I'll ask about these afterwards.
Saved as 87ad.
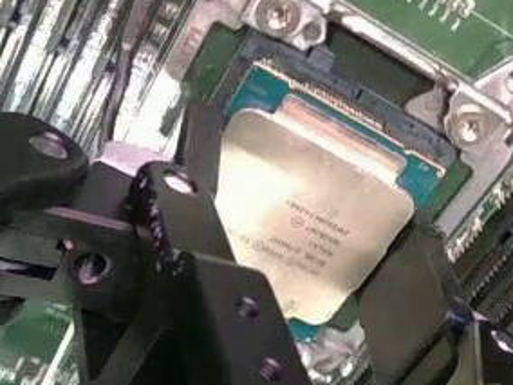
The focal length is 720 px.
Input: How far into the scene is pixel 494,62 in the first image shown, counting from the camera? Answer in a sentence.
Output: Measured from the camera, pixel 494,62 in the first image shown is 15.1 centimeters away.
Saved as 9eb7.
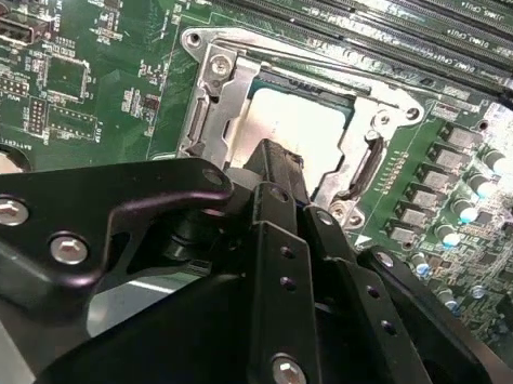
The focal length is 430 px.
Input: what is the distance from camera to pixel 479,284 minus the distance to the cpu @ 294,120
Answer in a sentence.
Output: How much farther pixel 479,284 is than the cpu @ 294,120 from the camera: 5.8 centimeters.
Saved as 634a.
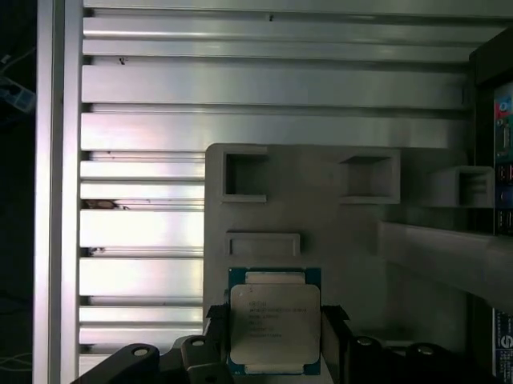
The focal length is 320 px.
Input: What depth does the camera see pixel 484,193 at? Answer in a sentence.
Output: Pixel 484,193 sits 22.5 centimeters from the camera.
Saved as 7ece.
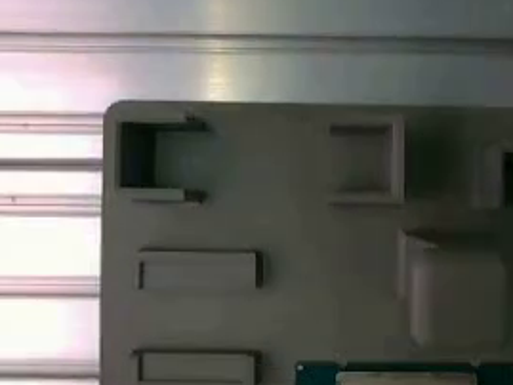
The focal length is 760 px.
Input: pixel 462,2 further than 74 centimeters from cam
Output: nope
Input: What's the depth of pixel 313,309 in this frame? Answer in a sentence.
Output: Pixel 313,309 appears at a camera distance of 35.9 centimeters.
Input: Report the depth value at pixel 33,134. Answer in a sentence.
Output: Pixel 33,134 appears at a camera distance of 38.2 centimeters.
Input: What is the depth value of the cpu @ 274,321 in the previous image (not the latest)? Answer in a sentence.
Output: The cpu @ 274,321 in the previous image (not the latest) sits 14.3 centimeters from the camera.
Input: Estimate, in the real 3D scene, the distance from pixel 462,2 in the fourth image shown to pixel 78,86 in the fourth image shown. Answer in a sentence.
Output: The straight-line distance between pixel 462,2 in the fourth image shown and pixel 78,86 in the fourth image shown is 19.0 centimeters.
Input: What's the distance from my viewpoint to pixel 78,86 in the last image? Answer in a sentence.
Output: The range from the camera to pixel 78,86 in the last image is 37.9 centimeters.
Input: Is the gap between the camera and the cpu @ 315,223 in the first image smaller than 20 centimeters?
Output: yep
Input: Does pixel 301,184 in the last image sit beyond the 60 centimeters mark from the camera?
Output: nope
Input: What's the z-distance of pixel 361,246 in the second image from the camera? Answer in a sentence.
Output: From where the picture was taken, pixel 361,246 in the second image is about 21.6 centimeters away.
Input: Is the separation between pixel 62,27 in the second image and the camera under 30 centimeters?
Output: yep
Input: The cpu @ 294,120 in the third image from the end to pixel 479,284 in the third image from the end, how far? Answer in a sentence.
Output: The distance of the cpu @ 294,120 in the third image from the end from pixel 479,284 in the third image from the end is about 14.3 centimeters.
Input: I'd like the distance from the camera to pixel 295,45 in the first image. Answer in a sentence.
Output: Seen from the camera, pixel 295,45 in the first image lies at a depth of 14.8 centimeters.
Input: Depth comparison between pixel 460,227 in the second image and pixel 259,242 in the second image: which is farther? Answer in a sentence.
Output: Comparing pixel 259,242 in the second image and pixel 460,227 in the second image, the more distant object is pixel 460,227 in the second image.
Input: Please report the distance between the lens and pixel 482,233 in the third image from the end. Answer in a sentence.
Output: Pixel 482,233 in the third image from the end appears at a camera distance of 21.5 centimeters.
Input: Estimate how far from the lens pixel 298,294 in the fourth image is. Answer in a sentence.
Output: The distance between the lens and pixel 298,294 in the fourth image is 36.0 centimeters.
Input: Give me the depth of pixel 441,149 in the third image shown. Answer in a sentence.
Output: Along the camera's viewing axis, pixel 441,149 in the third image shown is 26.0 centimeters out.
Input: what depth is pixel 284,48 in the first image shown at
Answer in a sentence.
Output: Pixel 284,48 in the first image shown sits 14.7 centimeters from the camera.
